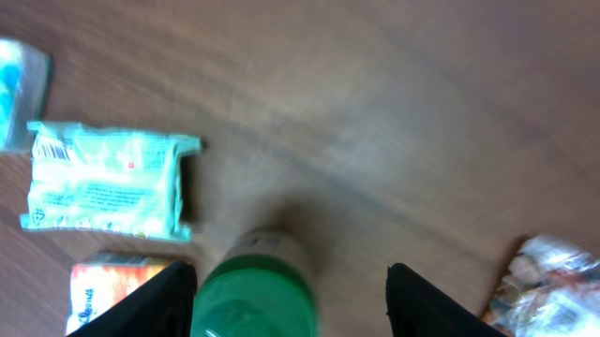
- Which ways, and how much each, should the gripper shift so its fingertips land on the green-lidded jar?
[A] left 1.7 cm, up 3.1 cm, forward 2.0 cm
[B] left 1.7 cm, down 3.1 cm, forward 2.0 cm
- [B]
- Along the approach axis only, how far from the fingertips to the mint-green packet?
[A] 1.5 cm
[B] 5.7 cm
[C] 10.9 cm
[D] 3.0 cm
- [C]
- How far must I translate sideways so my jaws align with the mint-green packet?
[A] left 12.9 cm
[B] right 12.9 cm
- [A]
